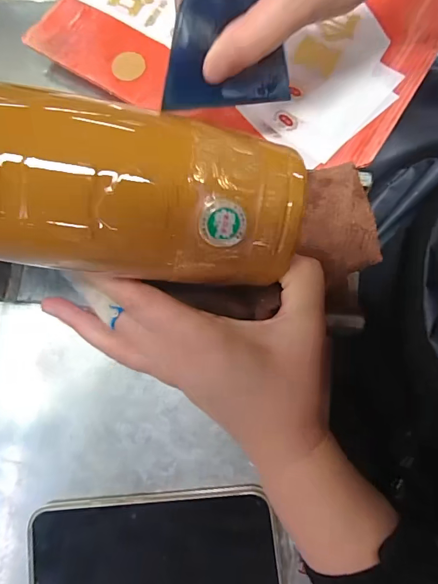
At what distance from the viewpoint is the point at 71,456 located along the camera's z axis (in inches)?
10.81

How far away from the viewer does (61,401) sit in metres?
0.281

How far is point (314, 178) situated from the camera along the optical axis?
249mm

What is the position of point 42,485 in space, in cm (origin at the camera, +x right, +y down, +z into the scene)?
(-12.0, 13.1, 27.2)

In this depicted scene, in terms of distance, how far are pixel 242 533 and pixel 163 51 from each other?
0.341 meters

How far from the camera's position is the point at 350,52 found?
30.6 centimetres

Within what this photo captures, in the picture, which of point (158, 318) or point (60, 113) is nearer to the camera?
point (60, 113)

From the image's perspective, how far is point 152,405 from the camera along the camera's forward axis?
0.280 m

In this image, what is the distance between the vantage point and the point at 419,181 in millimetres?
352

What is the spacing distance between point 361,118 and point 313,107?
0.116 feet

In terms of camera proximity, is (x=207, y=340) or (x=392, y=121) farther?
(x=392, y=121)

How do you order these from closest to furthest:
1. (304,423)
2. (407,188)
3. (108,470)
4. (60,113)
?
(60,113)
(304,423)
(108,470)
(407,188)

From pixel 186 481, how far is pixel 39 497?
0.326 feet

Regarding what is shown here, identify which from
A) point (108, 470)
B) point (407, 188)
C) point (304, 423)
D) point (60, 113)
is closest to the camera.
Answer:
point (60, 113)

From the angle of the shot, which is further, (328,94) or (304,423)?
(328,94)

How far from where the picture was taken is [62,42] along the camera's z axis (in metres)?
0.309

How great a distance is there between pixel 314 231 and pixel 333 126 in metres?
0.100

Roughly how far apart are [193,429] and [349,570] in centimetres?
11.8

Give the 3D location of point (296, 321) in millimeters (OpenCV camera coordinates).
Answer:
(39, 15, 209)

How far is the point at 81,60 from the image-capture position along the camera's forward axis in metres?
0.307

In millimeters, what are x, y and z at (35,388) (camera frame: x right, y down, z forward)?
(-130, 68, 284)

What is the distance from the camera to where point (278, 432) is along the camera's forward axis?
210 millimetres

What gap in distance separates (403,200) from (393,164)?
0.158 ft
